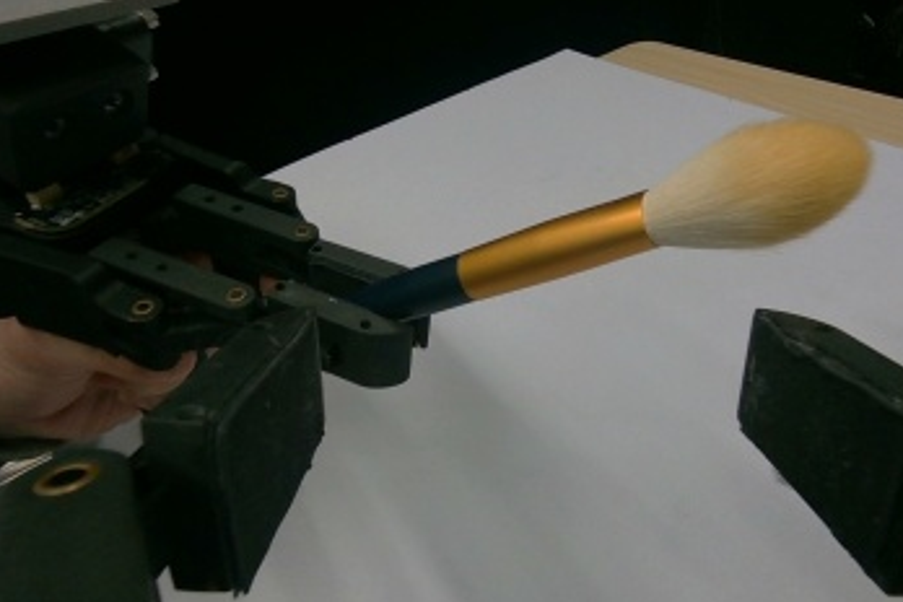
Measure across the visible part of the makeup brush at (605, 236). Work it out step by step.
Real size ~ 10.9 cm
Edges: (378, 312), (868, 149)
Size in pixels = sqrt((868 - 378)**2 + (312 - 149)**2) = 516 px
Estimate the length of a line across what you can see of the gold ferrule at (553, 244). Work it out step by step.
Real size ~ 1.1 cm
Edges: (547, 225), (563, 274)
Size in pixels = sqrt((563 - 547)**2 + (274 - 225)**2) = 52 px
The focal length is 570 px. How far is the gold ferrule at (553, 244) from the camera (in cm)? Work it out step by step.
Depth = focal length * real size / size in pixels = 570 * 1.1 / 52 = 12.1 cm
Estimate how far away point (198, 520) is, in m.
0.067
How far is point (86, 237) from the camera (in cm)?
16.0
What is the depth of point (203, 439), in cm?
6.4
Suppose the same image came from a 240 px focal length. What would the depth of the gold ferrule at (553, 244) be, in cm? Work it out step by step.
Depth = focal length * real size / size in pixels = 240 * 1.1 / 52 = 5.1 cm
